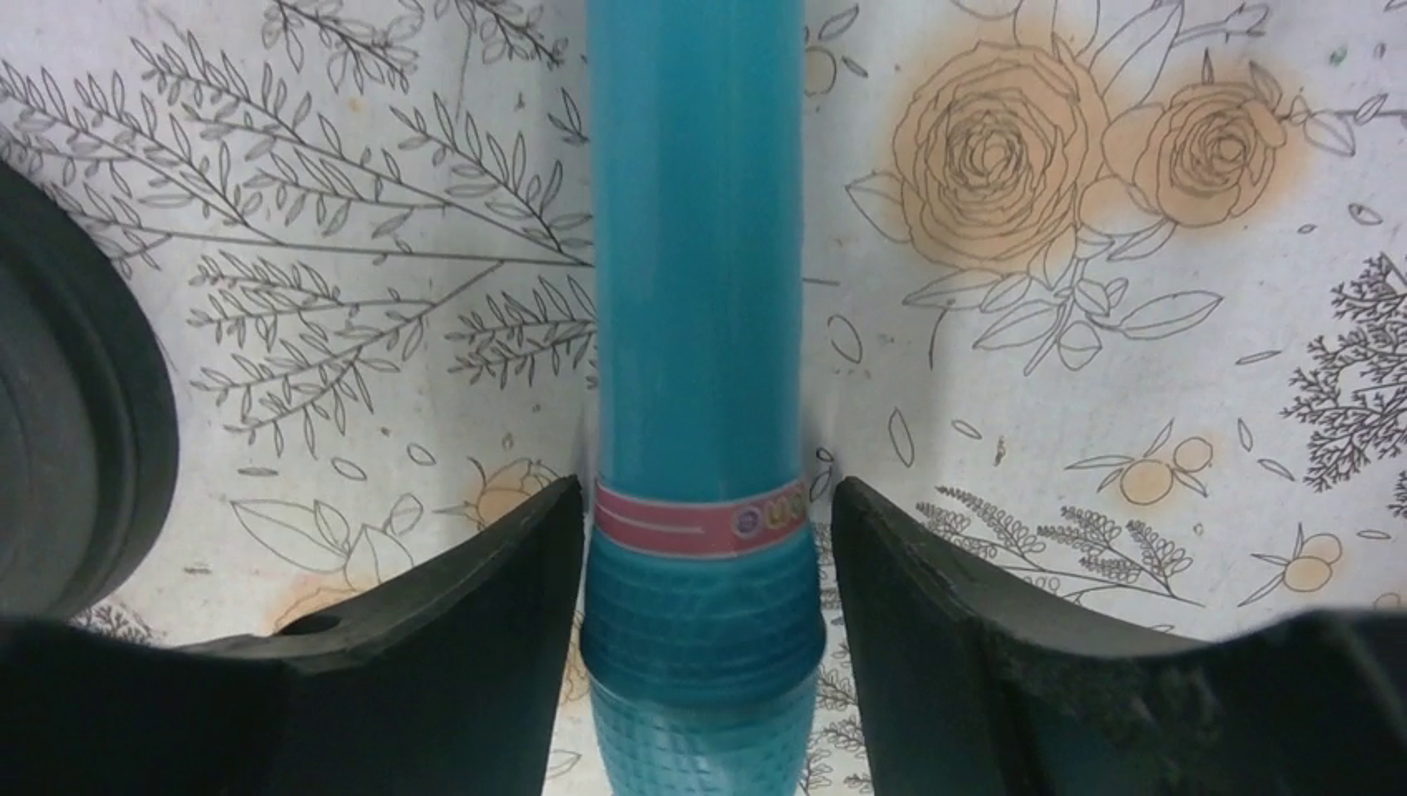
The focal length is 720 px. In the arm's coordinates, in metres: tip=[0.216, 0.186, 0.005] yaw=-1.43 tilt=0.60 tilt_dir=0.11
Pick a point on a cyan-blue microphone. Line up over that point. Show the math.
Cyan-blue microphone: pixel (697, 299)
Where the gripper would land: (706, 494)
Gap right in the picture ≈ -0.001 m
Gap up in the picture ≈ 0.044 m
Picture right, in the arm's axes = (cos(yaw), sin(yaw)) = (cos(-1.43), sin(-1.43)) = (0.140, -0.990)
Picture up, in the arm's axes = (-sin(yaw), cos(yaw)) = (0.990, 0.140)
Move = gap right * picture right + gap up * picture up = -0.001 * (0.140, -0.990) + 0.044 * (0.990, 0.140) = (0.043, 0.007) m
Target = tip + move = (0.216, 0.186) + (0.043, 0.007) = (0.259, 0.193) m
Distance to move = sqrt(0.043^2 + 0.007^2) = 0.044 m
Lined up to begin with (within 0.02 m)? 0.044 >= 0.02, so no
